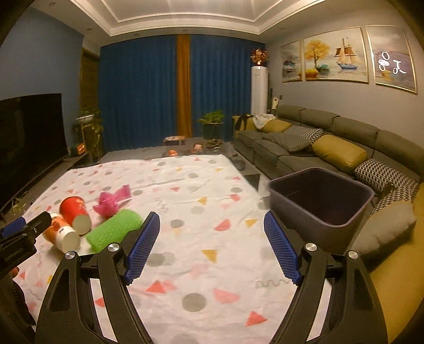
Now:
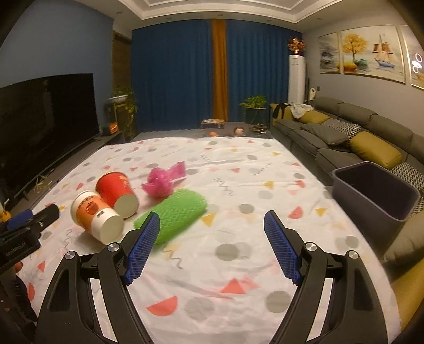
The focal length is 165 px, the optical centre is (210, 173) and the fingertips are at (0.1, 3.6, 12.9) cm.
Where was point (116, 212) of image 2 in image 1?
[74, 229]
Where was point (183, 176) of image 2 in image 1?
[129, 197]
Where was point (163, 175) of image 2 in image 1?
[109, 197]
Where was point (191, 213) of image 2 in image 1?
[128, 229]
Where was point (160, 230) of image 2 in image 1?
[103, 242]
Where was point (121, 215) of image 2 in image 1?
[77, 231]
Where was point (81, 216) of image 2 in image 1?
[48, 233]
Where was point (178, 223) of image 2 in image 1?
[117, 236]
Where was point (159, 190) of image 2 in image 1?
[106, 210]
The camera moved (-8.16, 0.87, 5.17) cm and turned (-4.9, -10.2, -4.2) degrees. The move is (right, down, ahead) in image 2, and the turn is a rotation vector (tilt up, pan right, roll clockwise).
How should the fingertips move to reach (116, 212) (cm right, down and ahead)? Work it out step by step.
Same point in image 1: (74, 229)
Lens distortion: too large to triangulate
Depth by eye ≈ 23.8 cm
Right of the camera ≈ -15.8 cm
Down from the camera ≈ 6.5 cm
Offset = (right, down, depth) − fingertips = (-15.8, 6.5, 23.8) − (0.1, 3.6, 12.9) = (-15.9, 2.9, 10.9) cm
Between the fingers? no
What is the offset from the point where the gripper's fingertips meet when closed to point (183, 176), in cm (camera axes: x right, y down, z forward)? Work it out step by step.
Same point in image 1: (129, 197)
Lens distortion: too large to triangulate
Depth by eye ≈ 37.2 cm
Right of the camera ≈ -6.3 cm
Down from the camera ≈ 0.6 cm
Offset = (right, down, depth) − fingertips = (-6.3, 0.6, 37.2) − (0.1, 3.6, 12.9) = (-6.4, -3.0, 24.3) cm
Between the fingers? no
